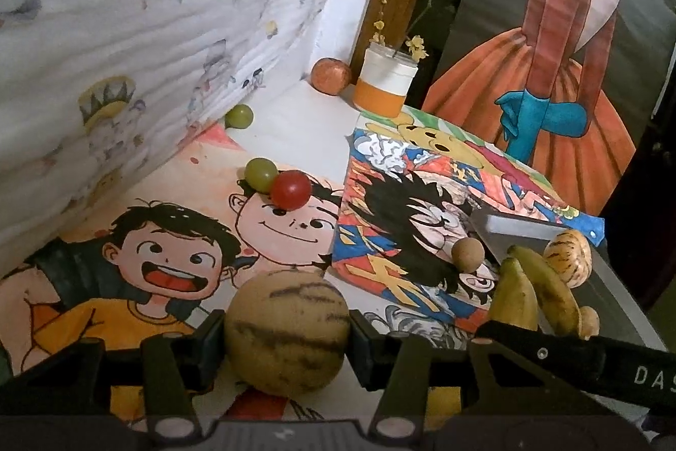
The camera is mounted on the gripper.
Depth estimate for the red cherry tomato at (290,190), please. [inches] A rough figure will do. The red cherry tomato at (290,190) sits about 10 in away.
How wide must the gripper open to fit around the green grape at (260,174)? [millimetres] About 25 mm across.
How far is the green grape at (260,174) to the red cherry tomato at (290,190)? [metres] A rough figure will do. About 0.03 m apart.
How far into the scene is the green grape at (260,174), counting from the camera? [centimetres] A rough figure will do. Around 27 cm.
